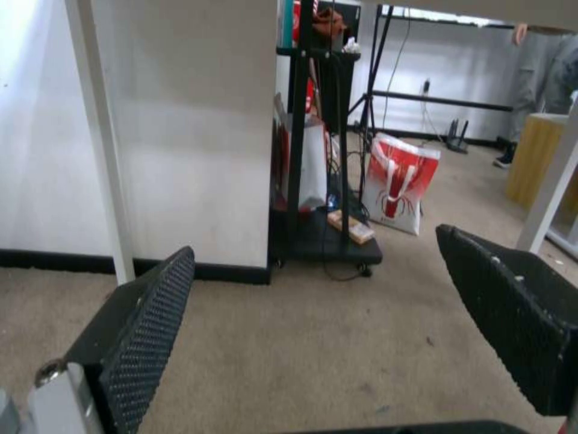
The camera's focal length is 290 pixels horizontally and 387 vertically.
The real-world distance between the spot at (22, 150) and the black shelf stand located at (295, 163) is approximately 31.2 inches.
The camera depth at the black shelf stand located at (295, 163) is 38.6 inches.
Relative to the camera, the spot at (202, 276) sits at a depth of 38.1 inches.
